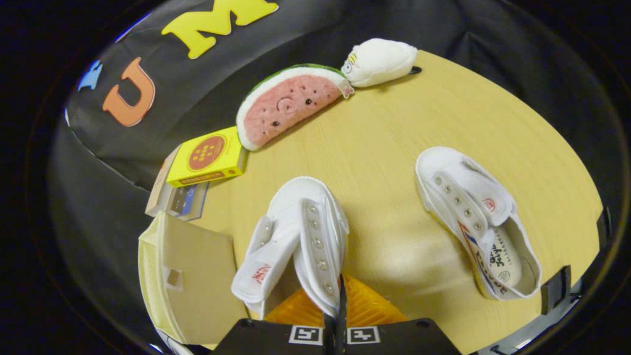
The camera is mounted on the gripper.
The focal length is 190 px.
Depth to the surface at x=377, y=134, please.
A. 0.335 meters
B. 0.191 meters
A.

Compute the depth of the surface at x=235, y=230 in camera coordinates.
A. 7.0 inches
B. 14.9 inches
B.

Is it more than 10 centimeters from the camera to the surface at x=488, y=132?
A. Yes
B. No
A.

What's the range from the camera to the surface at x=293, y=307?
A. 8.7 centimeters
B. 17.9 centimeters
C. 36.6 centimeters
A.

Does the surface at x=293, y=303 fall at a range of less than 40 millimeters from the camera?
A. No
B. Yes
A.

